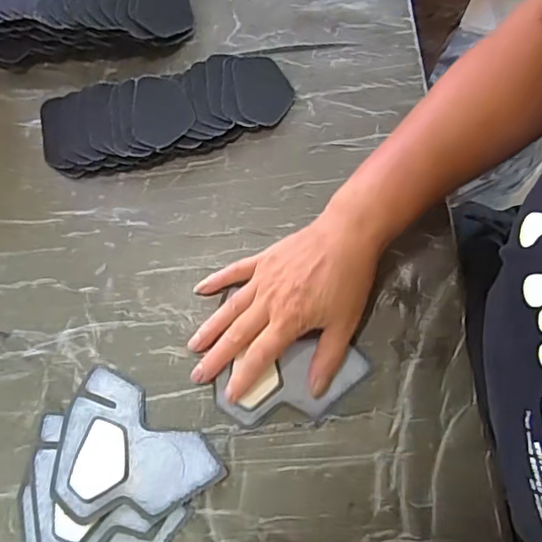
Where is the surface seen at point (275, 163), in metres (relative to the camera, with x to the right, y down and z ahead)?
(0.004, -0.094, 0.460)

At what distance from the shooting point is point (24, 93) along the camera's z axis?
1.573ft

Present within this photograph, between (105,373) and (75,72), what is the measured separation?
27.7 centimetres

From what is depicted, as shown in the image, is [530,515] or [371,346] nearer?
[530,515]

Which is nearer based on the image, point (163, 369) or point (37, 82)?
point (163, 369)

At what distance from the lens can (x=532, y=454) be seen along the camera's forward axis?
278 mm

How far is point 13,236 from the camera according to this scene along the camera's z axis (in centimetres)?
44.9

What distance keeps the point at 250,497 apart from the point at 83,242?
9.76 inches

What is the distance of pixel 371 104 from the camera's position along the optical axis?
0.470m

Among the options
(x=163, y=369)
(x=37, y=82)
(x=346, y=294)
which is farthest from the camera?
(x=37, y=82)

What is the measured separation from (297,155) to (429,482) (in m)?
0.284

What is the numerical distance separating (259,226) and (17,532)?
0.982 ft

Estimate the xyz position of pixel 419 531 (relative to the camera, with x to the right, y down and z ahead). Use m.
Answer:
(0.107, 0.187, 0.376)

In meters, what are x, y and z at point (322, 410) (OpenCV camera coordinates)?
(0.039, 0.108, 0.403)

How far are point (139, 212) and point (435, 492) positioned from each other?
323 mm

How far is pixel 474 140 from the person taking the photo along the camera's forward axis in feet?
1.212

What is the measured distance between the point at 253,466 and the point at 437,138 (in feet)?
0.898

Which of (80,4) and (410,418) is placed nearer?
(410,418)

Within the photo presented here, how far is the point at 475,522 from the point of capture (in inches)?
14.83

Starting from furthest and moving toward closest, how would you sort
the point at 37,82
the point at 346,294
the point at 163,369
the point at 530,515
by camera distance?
the point at 37,82
the point at 163,369
the point at 346,294
the point at 530,515

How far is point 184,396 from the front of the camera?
16.20 inches

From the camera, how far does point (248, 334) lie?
1.291 ft

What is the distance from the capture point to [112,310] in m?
0.431
